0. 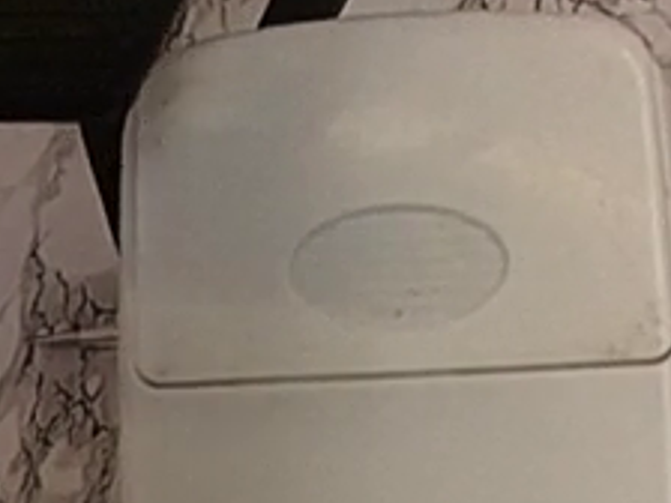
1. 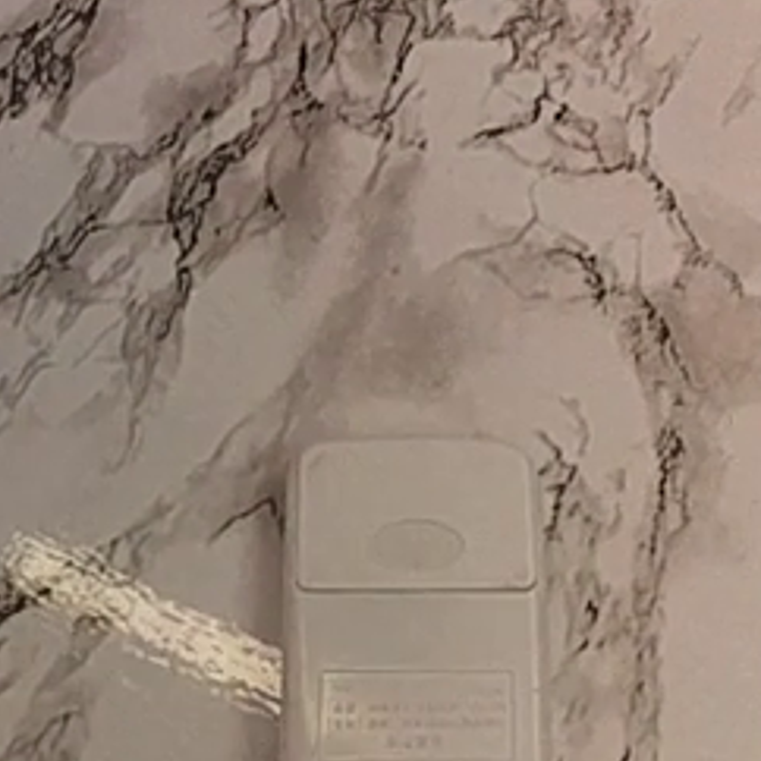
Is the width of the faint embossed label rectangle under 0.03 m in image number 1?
Yes.
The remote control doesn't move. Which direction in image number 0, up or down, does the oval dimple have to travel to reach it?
Down.
